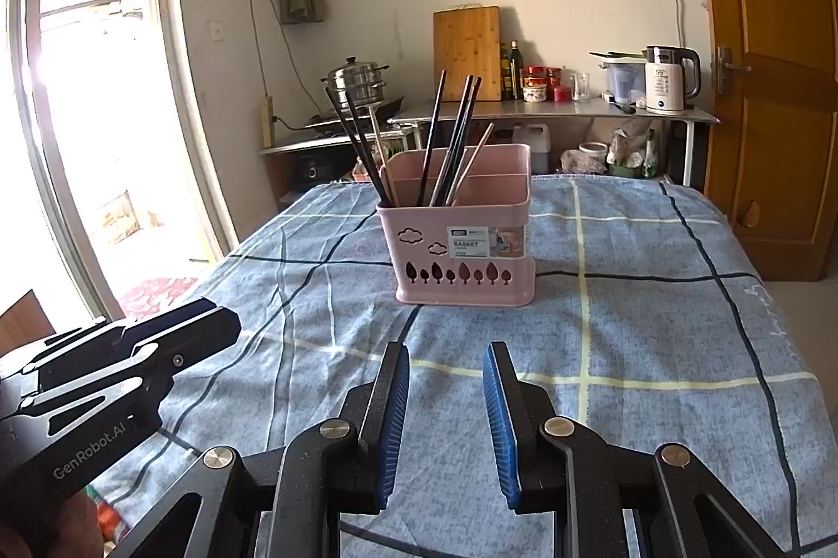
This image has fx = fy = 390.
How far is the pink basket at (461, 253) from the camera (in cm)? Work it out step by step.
True span ≈ 13.8 cm
Edges: (384, 231), (526, 224)
Apparent span = √((526 - 384)² + (231 - 224)²) = 142 px
Depth = focal length × true span / apparent span = 390 × 13.8 / 142 = 37.9 cm
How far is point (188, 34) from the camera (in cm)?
108.4
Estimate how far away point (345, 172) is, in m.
1.661
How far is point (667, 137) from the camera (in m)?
1.429
